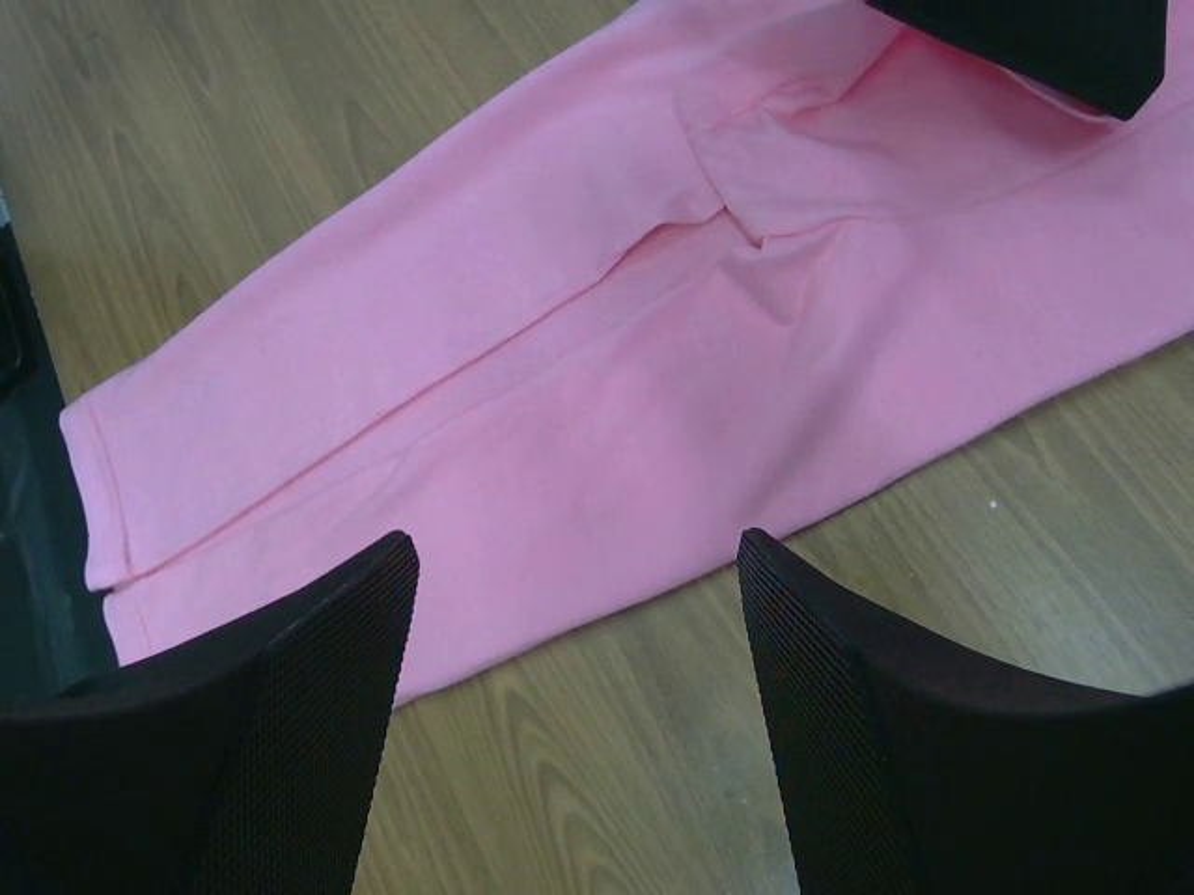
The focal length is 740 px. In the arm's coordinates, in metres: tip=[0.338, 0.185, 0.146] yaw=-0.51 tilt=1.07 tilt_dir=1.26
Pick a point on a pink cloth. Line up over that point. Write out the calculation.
Pink cloth: pixel (756, 252)
Where the gripper would land: (711, 558)
Error right in the image ~ 0.022 m
Error up in the image ~ 0.110 m
Image right, in the arm's axes = (cos(yaw), sin(yaw)) = (cos(-0.51), sin(-0.51)) = (0.873, -0.488)
Image up, in the arm's axes = (-sin(yaw), cos(yaw)) = (0.488, 0.873)
Move = error right * image right + error up * image up = 0.022 * (0.873, -0.488) + 0.110 * (0.488, 0.873) = (0.073, 0.085) m
Goal = tip + move = (0.338, 0.185) + (0.073, 0.085) = (0.411, 0.270) m
Distance to move = sqrt(0.073**2 + 0.085**2) = 0.112 m
Lined up already (within 0.02 m)? 0.112 >= 0.02, so no
